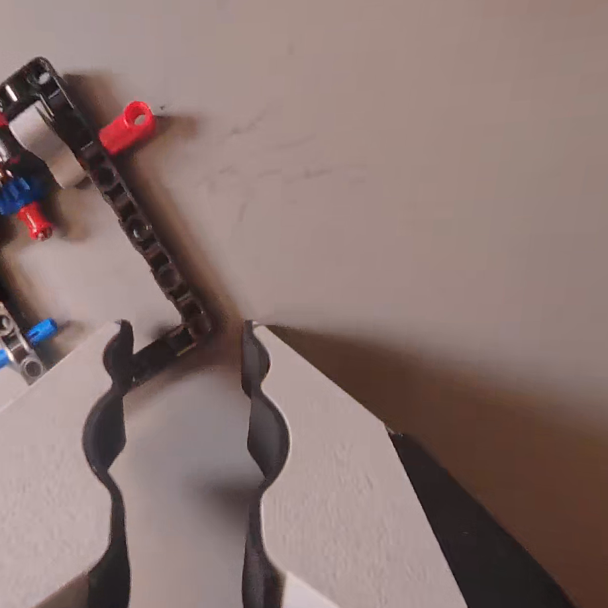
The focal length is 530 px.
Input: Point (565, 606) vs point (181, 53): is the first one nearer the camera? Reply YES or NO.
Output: YES
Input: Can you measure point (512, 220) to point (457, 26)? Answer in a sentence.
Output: My estimate is 53 mm.
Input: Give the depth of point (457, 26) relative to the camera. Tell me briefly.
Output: 165 mm, roughly.
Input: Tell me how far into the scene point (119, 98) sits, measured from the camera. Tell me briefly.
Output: Maybe 154 mm.
